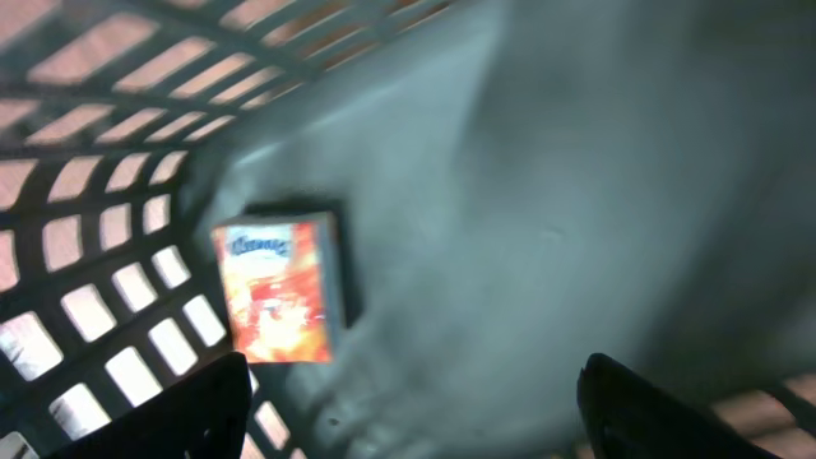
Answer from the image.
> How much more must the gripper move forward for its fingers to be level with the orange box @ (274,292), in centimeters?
Approx. 9.4 centimeters
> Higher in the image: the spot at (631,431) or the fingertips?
The fingertips
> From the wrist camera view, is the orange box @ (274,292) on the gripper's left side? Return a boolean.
True
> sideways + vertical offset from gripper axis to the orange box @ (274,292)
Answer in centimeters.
6.5 centimeters to the left, 4.2 centimeters down
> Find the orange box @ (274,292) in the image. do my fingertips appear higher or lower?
Lower
